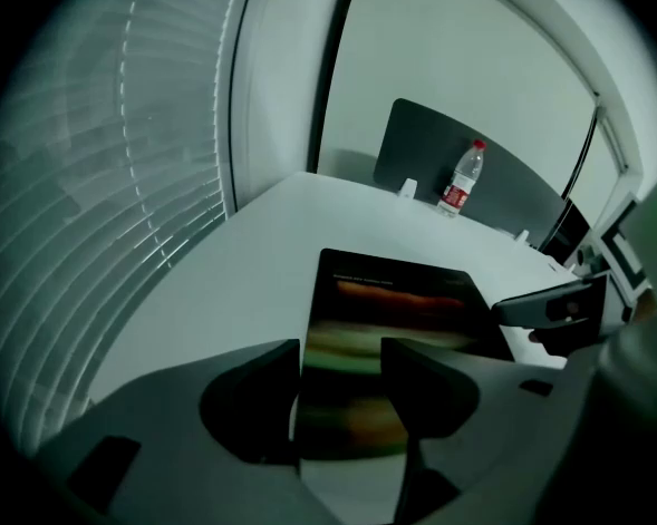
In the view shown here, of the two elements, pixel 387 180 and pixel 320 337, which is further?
pixel 387 180

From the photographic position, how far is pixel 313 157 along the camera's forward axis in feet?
1.955

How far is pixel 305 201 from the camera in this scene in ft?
1.073

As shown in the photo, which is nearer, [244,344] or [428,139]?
[244,344]

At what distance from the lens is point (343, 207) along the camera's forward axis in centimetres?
32.6

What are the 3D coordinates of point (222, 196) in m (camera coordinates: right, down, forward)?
(-0.195, -0.117, 0.268)

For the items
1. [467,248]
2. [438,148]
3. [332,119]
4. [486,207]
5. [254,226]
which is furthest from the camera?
[332,119]

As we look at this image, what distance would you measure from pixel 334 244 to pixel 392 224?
0.474 feet

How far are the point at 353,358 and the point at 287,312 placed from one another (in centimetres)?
7.0

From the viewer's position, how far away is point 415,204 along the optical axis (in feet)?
1.386

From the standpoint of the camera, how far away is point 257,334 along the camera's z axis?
0.433 feet

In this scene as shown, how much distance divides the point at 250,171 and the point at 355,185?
0.950ft

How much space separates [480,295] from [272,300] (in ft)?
0.895

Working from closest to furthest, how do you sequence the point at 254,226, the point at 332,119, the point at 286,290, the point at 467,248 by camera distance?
the point at 286,290, the point at 254,226, the point at 467,248, the point at 332,119

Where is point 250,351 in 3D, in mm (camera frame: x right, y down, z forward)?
(-38, 43, 73)

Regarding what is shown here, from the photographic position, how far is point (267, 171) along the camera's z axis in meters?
0.346

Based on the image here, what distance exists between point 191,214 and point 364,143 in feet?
1.849

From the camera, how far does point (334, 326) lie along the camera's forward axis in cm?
14.4

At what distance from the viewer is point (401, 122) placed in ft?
1.025

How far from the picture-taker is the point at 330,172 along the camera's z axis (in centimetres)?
59.8

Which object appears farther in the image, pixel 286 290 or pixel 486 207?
pixel 486 207

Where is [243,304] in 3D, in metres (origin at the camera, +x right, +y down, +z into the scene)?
(-0.081, 0.041, 0.150)

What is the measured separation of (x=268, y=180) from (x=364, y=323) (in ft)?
1.239
